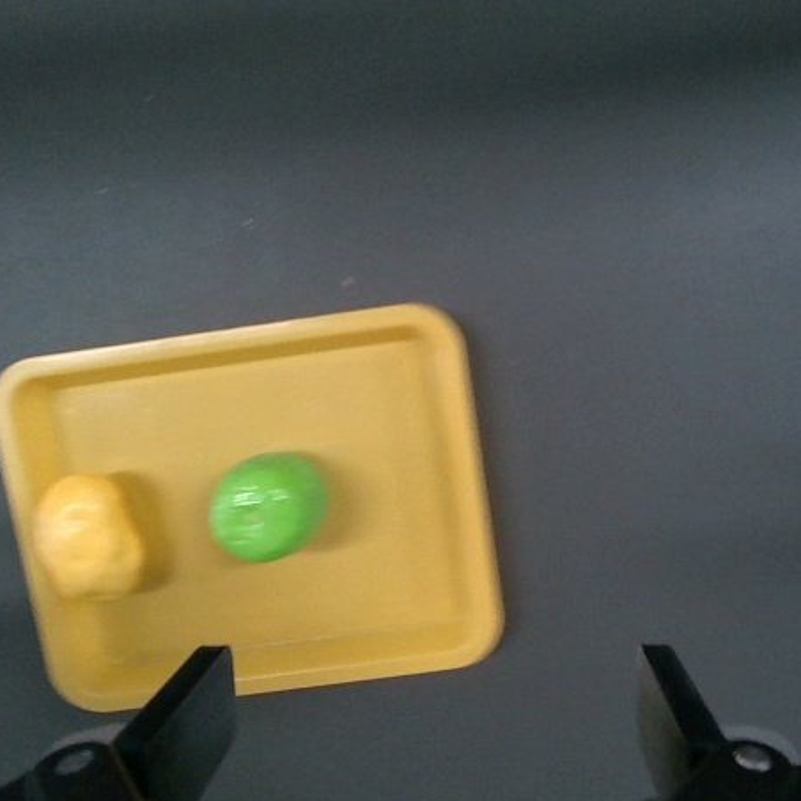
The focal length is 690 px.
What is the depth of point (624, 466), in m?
0.506
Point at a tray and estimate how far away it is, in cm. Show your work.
Location: (388, 594)
Endpoints: (20, 544), (483, 478)
Span in the image = √((483 - 20)² + (544 - 478)²) = 468 px
Actual span ≈ 32.3 cm
Distance from the camera = focal length × actual span / span in the image = 690 × 32.3 / 468 = 47.6 cm
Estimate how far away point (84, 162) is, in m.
0.472
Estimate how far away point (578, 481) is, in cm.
50.6
